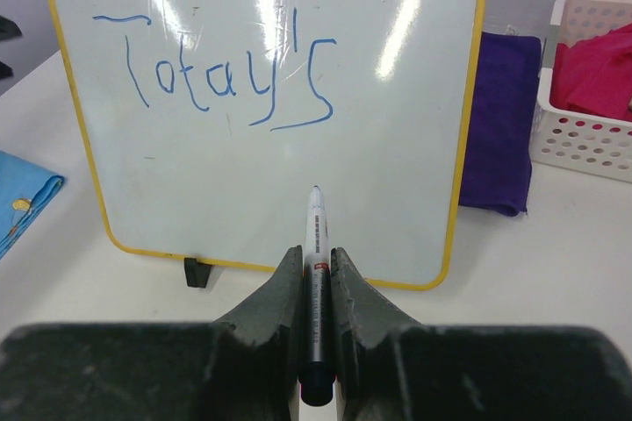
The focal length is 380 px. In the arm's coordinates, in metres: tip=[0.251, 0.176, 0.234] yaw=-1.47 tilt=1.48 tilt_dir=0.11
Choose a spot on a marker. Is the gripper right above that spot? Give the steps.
Marker: at (317, 353)
Spot straight below the gripper: (317, 254)
Gap right in the image ≈ 0.005 m
Gap up in the image ≈ -0.045 m
Image right, in the arm's axes = (cos(yaw), sin(yaw)) = (cos(-1.47), sin(-1.47)) = (0.101, -0.995)
Image up, in the arm's axes = (-sin(yaw), cos(yaw)) = (0.995, 0.101)
Move = gap right × image right + gap up × image up = 0.005 × (0.101, -0.995) + (-0.045) × (0.995, 0.101) = (-0.044, -0.010) m
Target = tip + move = (0.251, 0.176) + (-0.044, -0.010) = (0.207, 0.166) m
Distance to move = √((-0.044)² + (-0.010)²) = 0.045 m
Lined up (within 0.02 m)? 0.045 ≥ 0.02, so no
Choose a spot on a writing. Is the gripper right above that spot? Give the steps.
Writing: at (219, 81)
Spot straight below the gripper: (317, 254)
Gap right in the image ≈ -0.089 m
Gap up in the image ≈ 0.193 m
Image right, in the arm's axes = (cos(yaw), sin(yaw)) = (cos(-1.47), sin(-1.47)) = (0.101, -0.995)
Image up, in the arm's axes = (-sin(yaw), cos(yaw)) = (0.995, 0.101)
Move = gap right × image right + gap up × image up = -0.089 × (0.101, -0.995) + 0.193 × (0.995, 0.101) = (0.183, 0.108) m
Target = tip + move = (0.251, 0.176) + (0.183, 0.108) = (0.434, 0.284) m
Distance to move = √(0.183² + 0.108²) = 0.212 m
Lined up (within 0.02 m)? 0.212 ≥ 0.02, so no
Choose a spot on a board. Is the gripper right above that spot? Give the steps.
Board: at (250, 100)
Spot straight below the gripper: (317, 254)
Gap right in the image ≈ -0.065 m
Gap up in the image ≈ 0.180 m
Image right, in the arm's axes = (cos(yaw), sin(yaw)) = (cos(-1.47), sin(-1.47)) = (0.101, -0.995)
Image up, in the arm's axes = (-sin(yaw), cos(yaw)) = (0.995, 0.101)
Move = gap right × image right + gap up × image up = -0.065 × (0.101, -0.995) + 0.180 × (0.995, 0.101) = (0.173, 0.083) m
Target = tip + move = (0.251, 0.176) + (0.173, 0.083) = (0.424, 0.259) m
Distance to move = √(0.173² + 0.083²) = 0.192 m
Lined up (within 0.02 m)? 0.192 ≥ 0.02, so no
